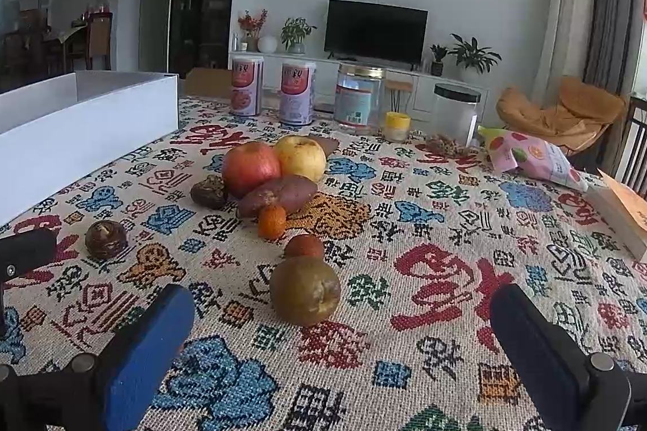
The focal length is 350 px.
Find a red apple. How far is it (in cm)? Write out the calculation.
Position in the image: (250, 165)
Endpoints: (223, 179), (275, 153)
Size in the image = sqrt((275 - 223)^2 + (179 - 153)^2) = 58 px
True size: about 6.3 cm
Depth = focal length * true size / size in the image = 350 * 6.3 / 58 = 38.0 cm
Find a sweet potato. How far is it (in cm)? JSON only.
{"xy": [291, 191], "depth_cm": 34.7}
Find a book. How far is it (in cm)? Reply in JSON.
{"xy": [639, 226], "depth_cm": 34.1}
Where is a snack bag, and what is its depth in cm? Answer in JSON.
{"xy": [540, 160], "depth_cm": 52.2}
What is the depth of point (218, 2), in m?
2.947
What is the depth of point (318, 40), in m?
2.988
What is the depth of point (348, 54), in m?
2.957
